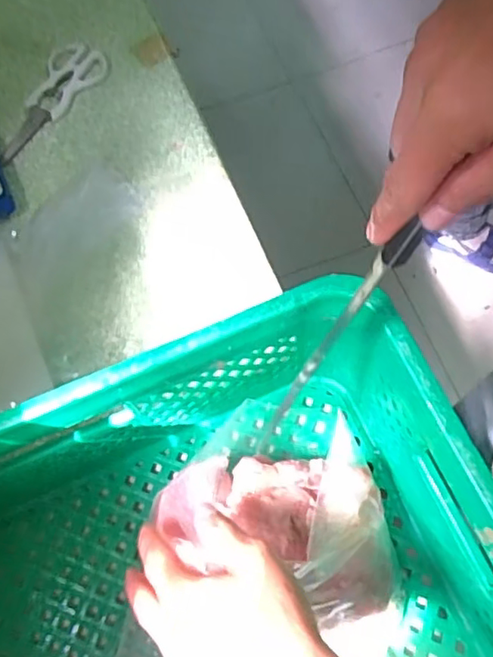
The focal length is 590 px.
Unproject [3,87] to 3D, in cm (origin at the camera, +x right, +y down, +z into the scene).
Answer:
(-29.9, -29.7, 71.8)

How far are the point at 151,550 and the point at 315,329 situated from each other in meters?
0.193

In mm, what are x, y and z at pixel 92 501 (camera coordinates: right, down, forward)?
(-137, 154, 528)

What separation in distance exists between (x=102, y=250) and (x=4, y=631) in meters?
0.359

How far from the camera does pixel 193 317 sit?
598 mm

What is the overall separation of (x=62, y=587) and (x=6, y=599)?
47 millimetres

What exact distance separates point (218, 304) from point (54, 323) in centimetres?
16.4

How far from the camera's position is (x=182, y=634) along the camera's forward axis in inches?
13.66

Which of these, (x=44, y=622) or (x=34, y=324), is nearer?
(x=44, y=622)

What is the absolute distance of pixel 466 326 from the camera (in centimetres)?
143.8

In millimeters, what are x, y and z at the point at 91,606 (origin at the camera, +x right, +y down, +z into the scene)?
(-130, 232, 497)

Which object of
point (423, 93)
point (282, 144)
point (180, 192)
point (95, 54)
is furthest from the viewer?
point (282, 144)

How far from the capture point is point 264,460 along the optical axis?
1.568 ft

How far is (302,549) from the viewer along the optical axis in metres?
0.430

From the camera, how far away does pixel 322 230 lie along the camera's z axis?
1649 millimetres

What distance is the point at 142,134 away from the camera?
68.1cm

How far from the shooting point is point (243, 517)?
0.445 metres

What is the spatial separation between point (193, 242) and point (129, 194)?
0.298 feet

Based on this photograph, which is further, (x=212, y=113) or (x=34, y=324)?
(x=212, y=113)

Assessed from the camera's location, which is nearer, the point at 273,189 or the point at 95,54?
the point at 95,54

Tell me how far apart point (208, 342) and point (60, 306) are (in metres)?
0.251

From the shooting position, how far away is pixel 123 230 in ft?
2.059

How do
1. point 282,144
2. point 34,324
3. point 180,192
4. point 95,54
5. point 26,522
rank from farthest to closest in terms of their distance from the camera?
point 282,144 → point 95,54 → point 180,192 → point 34,324 → point 26,522
